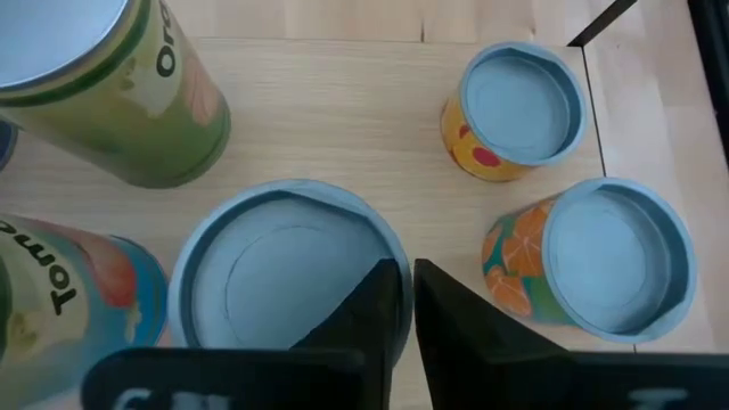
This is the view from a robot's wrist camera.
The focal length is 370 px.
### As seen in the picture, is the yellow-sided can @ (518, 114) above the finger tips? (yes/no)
Yes.

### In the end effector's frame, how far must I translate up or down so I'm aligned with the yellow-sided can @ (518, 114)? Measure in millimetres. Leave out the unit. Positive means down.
-37

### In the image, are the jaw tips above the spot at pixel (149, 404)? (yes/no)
Yes.

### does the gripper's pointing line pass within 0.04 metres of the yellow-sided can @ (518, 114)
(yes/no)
No.

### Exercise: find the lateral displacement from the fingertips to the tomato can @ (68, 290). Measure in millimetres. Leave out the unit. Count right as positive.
-98

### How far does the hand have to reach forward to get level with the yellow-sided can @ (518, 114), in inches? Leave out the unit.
3.7

